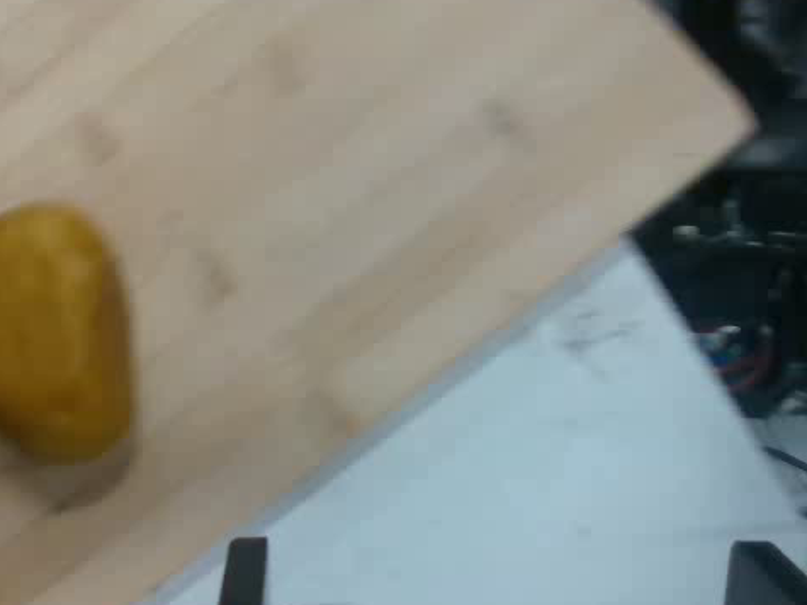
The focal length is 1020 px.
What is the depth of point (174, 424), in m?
0.383
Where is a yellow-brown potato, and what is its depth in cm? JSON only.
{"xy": [41, 306], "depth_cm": 34.0}
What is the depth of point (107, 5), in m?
0.403
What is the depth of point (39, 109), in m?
0.400
